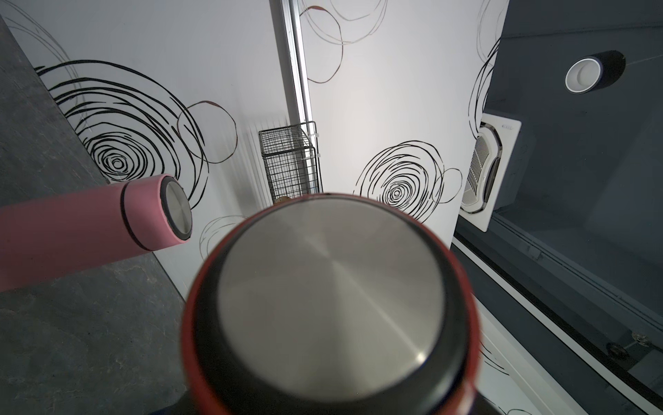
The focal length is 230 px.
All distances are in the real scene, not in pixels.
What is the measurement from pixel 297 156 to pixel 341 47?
0.240 m

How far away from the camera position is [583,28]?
1860mm

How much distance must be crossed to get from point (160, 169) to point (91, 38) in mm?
222

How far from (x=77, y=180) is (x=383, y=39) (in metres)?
0.637

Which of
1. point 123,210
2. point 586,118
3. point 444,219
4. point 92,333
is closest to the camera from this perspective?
point 123,210

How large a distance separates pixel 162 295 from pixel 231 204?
0.255 meters

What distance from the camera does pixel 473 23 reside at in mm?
558

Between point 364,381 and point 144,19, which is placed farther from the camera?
point 144,19

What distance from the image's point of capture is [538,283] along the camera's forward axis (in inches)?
84.38

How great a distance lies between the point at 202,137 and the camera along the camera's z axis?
0.501 metres

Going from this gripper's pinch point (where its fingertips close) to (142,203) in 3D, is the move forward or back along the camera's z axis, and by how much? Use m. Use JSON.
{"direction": "forward", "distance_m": 0.097}

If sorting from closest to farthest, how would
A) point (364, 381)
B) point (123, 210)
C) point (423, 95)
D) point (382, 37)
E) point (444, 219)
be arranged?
1. point (364, 381)
2. point (123, 210)
3. point (382, 37)
4. point (423, 95)
5. point (444, 219)

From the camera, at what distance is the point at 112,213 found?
7.38 inches

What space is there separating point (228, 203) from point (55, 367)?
14.63 inches

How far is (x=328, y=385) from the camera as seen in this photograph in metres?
0.060

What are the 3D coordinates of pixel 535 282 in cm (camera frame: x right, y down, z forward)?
(192.0, 63.2, 216.0)

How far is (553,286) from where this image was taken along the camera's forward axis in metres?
2.088

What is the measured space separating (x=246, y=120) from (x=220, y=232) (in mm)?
289

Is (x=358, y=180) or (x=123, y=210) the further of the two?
(x=358, y=180)

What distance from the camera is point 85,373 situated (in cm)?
32.4

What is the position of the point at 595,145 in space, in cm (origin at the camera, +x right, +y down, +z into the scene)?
(221.3, -50.4, 192.6)

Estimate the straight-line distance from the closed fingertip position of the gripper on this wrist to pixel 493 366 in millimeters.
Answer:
1029

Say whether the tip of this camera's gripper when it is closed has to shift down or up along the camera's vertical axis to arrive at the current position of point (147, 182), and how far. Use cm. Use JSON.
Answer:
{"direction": "up", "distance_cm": 7.3}

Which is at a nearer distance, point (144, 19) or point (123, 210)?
point (123, 210)

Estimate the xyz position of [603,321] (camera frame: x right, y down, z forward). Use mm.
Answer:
(2178, 827, 1835)

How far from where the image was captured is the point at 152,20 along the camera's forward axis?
0.394m

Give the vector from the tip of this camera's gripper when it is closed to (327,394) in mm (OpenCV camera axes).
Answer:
(-1, -7, -37)
